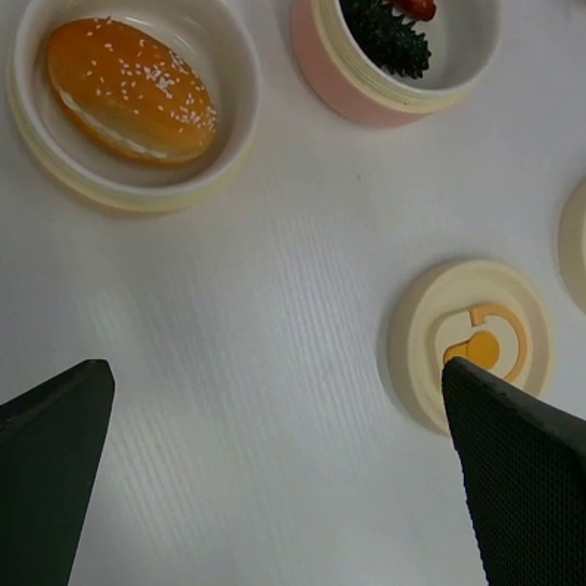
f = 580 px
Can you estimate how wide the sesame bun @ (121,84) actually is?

0.052 metres

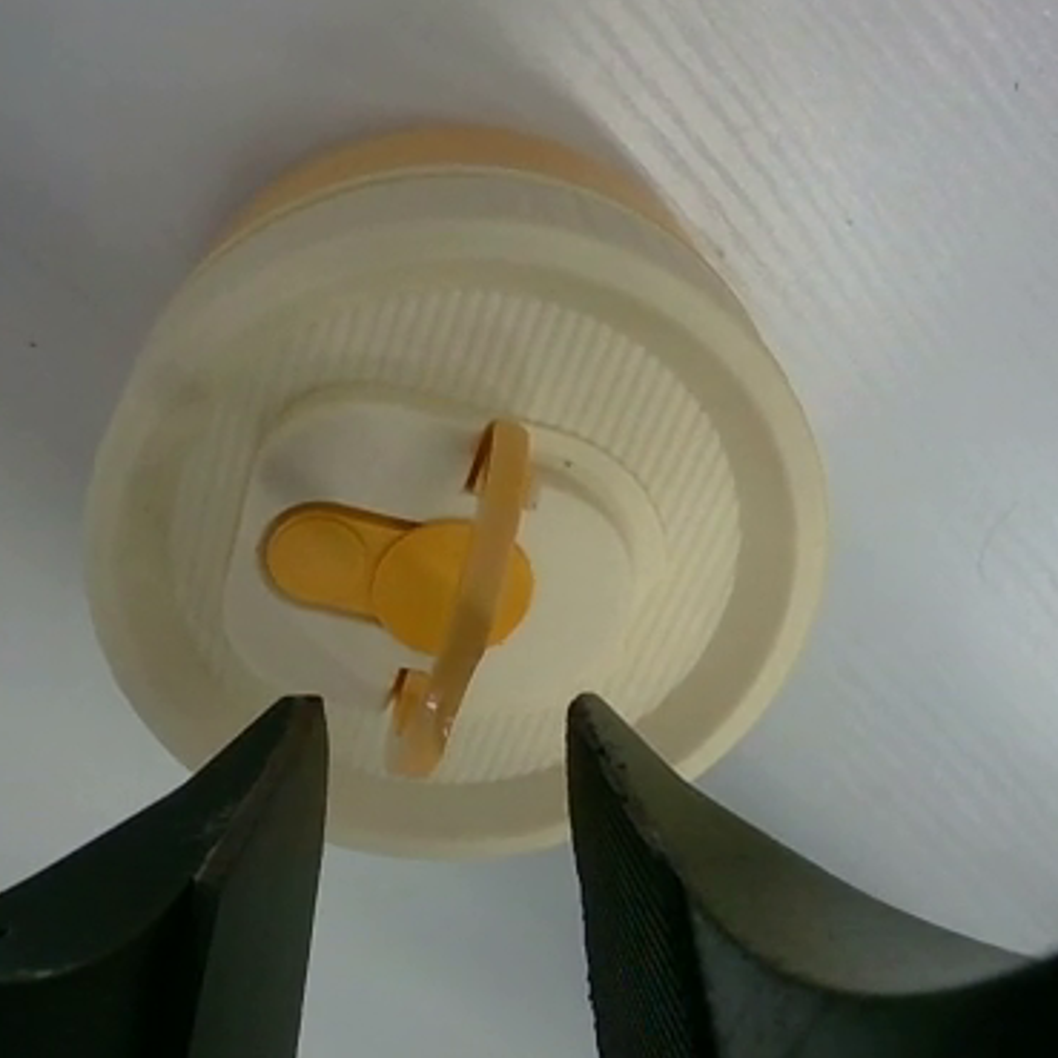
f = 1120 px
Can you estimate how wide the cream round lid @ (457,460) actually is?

0.116 metres

